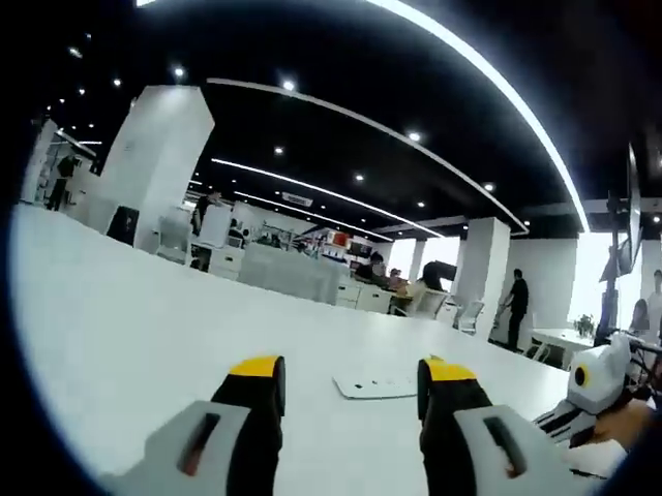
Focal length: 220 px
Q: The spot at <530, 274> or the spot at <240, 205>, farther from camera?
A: The spot at <240, 205> lies farther out.
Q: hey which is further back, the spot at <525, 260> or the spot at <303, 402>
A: The spot at <525, 260>, I'd say.
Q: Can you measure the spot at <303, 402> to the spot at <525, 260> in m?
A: 5.6 m
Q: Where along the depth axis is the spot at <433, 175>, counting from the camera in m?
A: Somewhere near 3.6 m.
